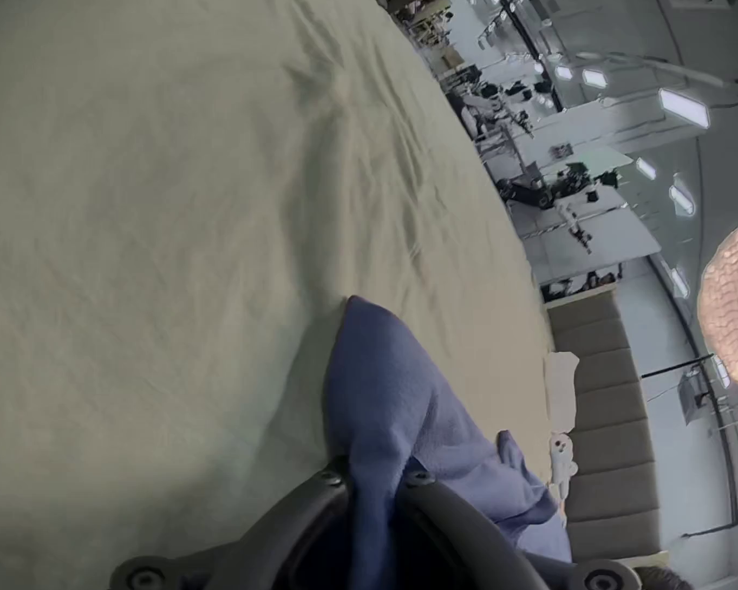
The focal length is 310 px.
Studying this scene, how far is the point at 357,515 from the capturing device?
0.235 ft

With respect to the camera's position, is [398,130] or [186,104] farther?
[398,130]

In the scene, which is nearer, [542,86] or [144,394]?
[144,394]

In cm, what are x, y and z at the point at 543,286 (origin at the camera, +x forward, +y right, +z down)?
(282.5, 179.0, -12.4)

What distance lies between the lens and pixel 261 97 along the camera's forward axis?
128 mm

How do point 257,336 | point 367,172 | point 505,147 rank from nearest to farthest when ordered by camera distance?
point 257,336, point 367,172, point 505,147

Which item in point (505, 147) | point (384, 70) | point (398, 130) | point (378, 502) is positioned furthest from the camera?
point (505, 147)

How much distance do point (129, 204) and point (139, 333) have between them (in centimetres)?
3.8

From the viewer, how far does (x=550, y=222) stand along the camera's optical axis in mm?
3405

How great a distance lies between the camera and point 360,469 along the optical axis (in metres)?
0.08

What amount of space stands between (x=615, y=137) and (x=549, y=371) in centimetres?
643.7

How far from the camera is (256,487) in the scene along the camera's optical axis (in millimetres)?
77

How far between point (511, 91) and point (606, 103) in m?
3.07

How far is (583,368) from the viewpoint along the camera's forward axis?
1015mm

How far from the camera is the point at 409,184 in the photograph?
0.819ft

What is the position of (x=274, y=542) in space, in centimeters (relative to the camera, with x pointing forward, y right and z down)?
(5.2, -2.2, 5.5)

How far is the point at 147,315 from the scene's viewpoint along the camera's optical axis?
6.7cm

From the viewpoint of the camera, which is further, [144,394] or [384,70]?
[384,70]

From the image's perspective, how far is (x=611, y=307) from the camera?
1.10 meters

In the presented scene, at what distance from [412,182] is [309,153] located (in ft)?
0.44

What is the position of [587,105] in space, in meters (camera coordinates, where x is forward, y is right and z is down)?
(4.161, 4.069, -3.753)

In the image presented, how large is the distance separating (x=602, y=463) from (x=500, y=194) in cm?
245.3
